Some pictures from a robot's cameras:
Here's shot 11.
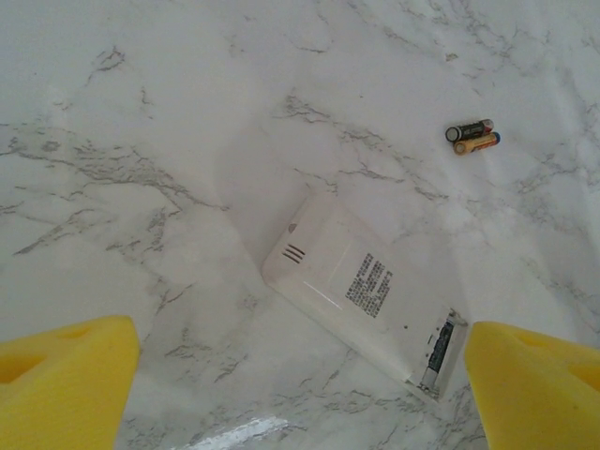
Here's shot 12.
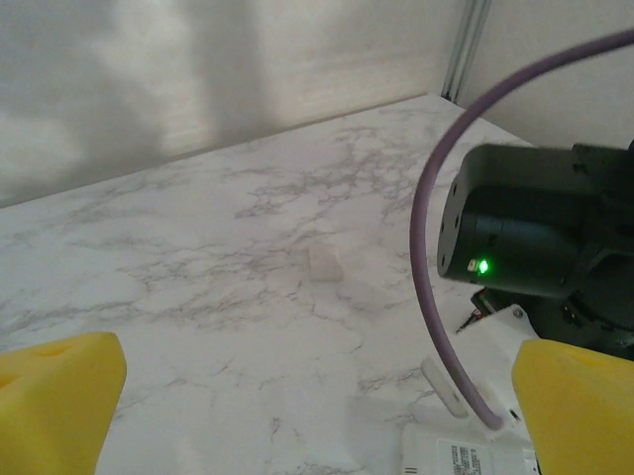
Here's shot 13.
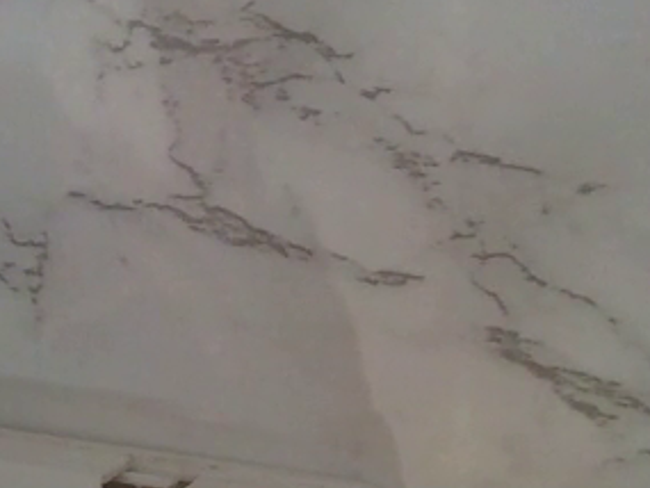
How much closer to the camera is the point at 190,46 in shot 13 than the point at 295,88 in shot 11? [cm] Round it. 8
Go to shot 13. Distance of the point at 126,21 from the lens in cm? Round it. 11
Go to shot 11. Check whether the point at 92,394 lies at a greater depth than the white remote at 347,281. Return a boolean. False
